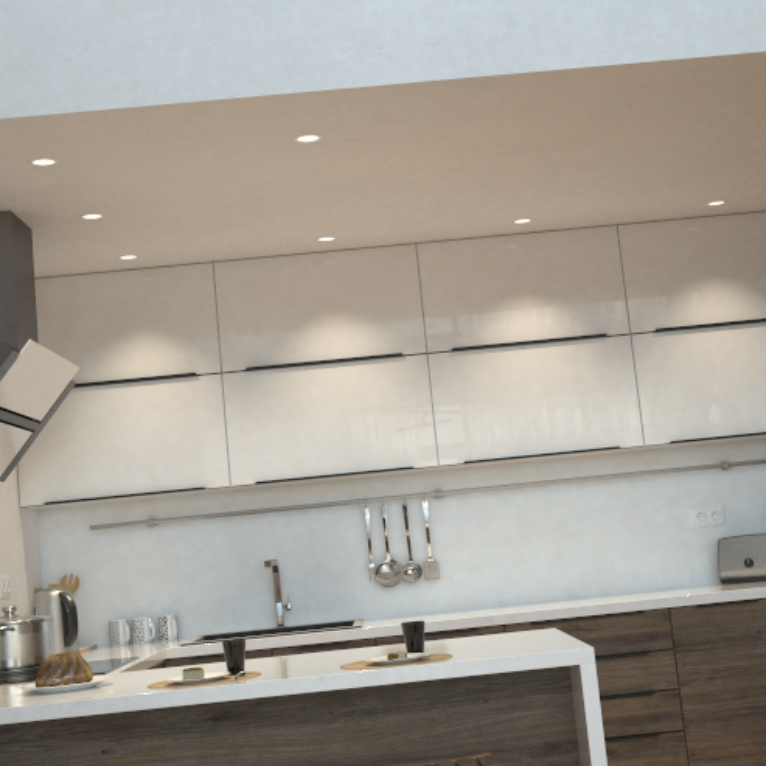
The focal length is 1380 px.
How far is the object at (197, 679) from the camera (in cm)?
367.4
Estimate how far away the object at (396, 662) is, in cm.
369.9
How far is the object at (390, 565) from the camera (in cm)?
591.6
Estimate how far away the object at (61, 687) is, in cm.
387.0
